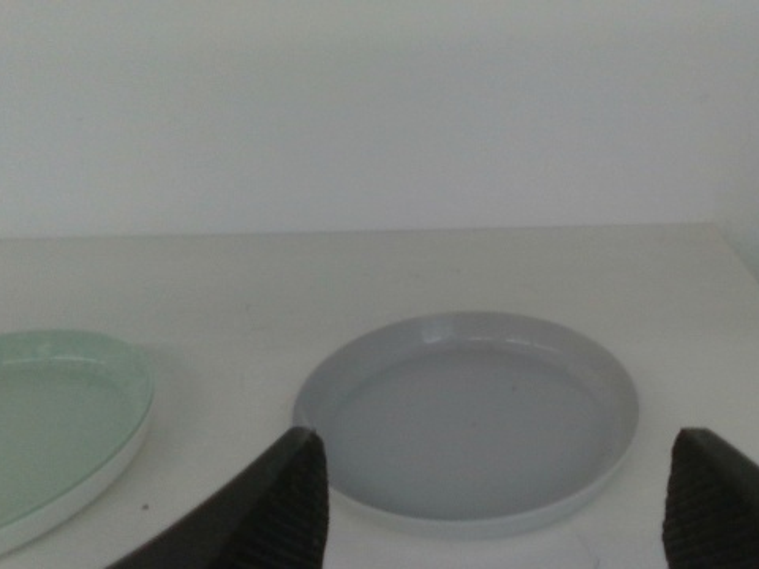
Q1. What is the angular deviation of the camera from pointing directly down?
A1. approx. 64 deg

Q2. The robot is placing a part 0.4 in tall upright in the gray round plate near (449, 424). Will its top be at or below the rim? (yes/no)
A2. yes

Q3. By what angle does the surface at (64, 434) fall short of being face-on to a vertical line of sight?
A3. approx. 0 deg

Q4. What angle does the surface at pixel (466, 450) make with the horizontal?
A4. approx. 0 deg

